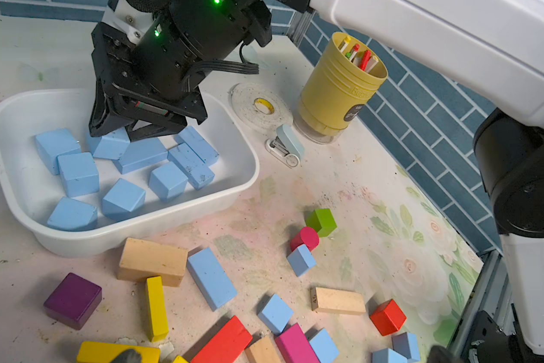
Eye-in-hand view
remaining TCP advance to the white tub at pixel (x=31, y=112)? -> 22.3 cm
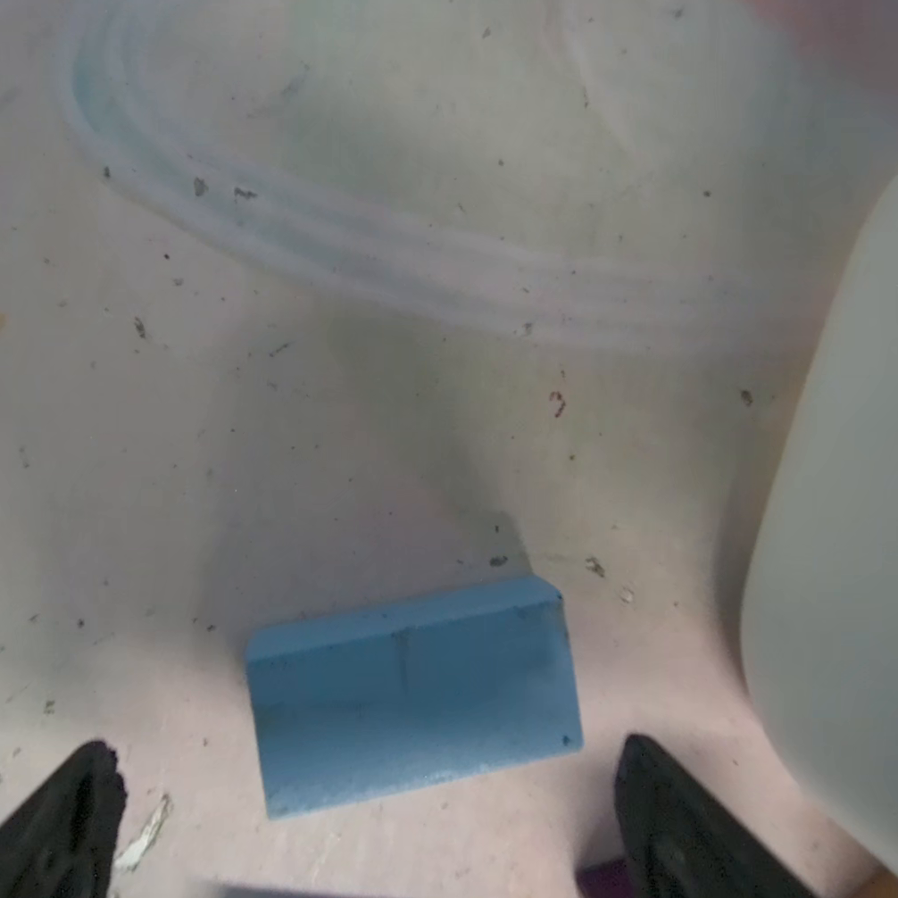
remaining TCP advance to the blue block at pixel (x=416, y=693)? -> 1.5 cm
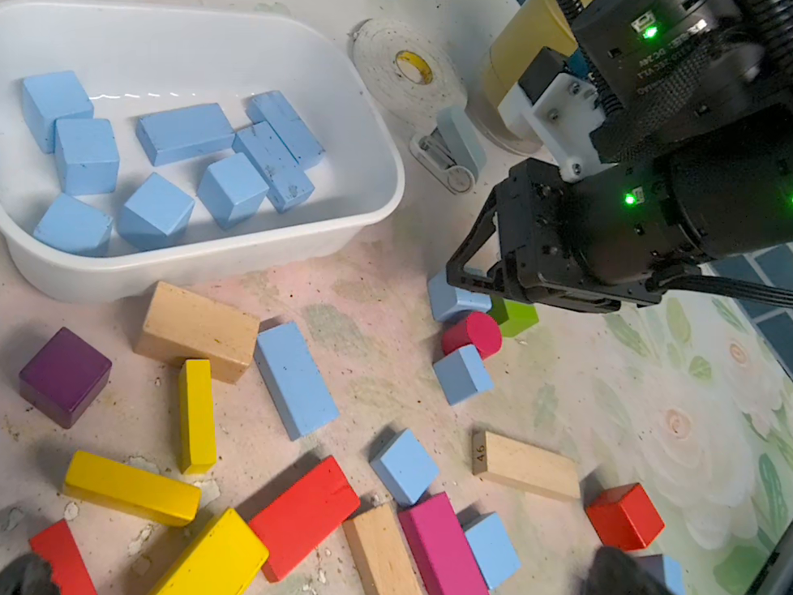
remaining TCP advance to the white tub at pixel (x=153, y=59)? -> 30.9 cm
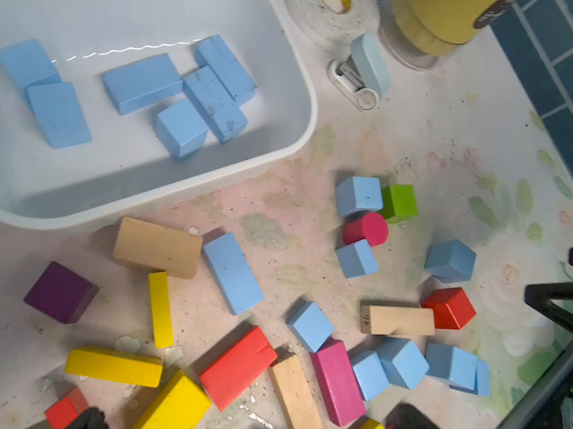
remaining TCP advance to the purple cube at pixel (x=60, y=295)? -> 9.5 cm
